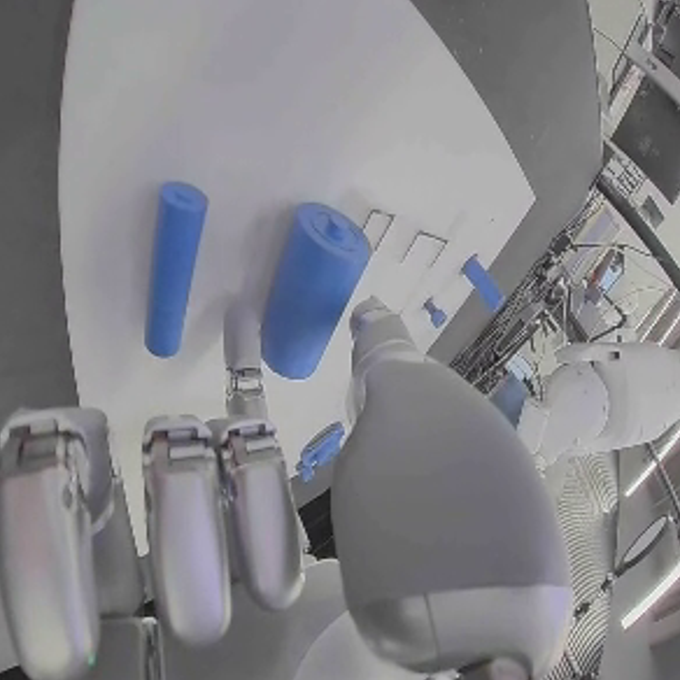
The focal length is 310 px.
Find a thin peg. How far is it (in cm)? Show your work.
Position in the image: (175, 268)
Edge pixels: (163, 357), (185, 184)
Apparent span = √((185 − 163)² + (357 − 184)²) = 174 px
Actual span ≈ 5.2 cm
Distance = focal length × actual span ÷ apparent span = 310 × 5.2 ÷ 174 = 9.3 cm
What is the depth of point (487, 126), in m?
0.15
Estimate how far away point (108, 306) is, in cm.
9.8
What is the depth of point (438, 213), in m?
0.18
